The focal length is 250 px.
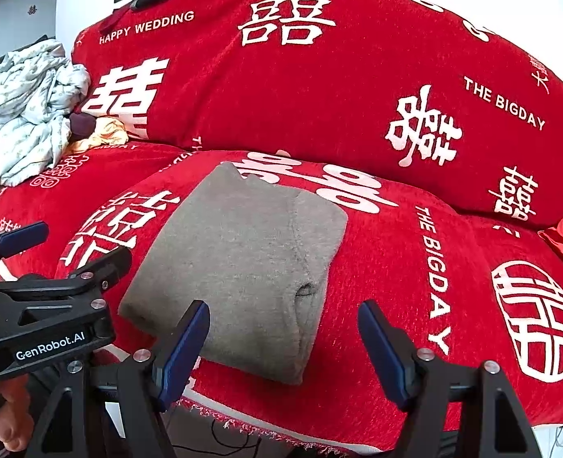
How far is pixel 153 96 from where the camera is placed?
0.61 metres

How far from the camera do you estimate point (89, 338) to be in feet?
0.25

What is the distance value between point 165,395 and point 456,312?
13.29 inches

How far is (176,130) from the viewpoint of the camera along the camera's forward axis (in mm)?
649

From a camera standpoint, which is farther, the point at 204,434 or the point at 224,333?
the point at 204,434

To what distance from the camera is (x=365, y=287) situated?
289 millimetres

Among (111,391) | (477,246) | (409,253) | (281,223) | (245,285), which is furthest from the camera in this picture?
(477,246)

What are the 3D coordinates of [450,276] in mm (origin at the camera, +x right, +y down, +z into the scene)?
(251, 68, 309)

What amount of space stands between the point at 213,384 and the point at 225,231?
6.93 inches

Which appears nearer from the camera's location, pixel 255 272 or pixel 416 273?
pixel 255 272

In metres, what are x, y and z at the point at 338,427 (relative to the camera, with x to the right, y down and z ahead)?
(0.062, 0.215, 0.208)

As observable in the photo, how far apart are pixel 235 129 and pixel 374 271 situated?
1.620 feet

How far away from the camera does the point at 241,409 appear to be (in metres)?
0.23

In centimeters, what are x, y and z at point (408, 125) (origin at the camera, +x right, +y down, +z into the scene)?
(28.8, -23.9, 49.1)

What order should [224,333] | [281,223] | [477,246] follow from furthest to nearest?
[477,246] → [281,223] → [224,333]

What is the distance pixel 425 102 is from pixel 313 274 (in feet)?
1.68

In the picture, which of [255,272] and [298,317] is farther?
[255,272]

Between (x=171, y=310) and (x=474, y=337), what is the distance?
0.36 m

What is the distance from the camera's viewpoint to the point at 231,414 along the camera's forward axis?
0.814ft

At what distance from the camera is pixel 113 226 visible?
349mm

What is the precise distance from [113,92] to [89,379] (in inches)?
36.61

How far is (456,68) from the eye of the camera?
1.365 ft

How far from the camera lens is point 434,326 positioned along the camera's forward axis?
0.25m
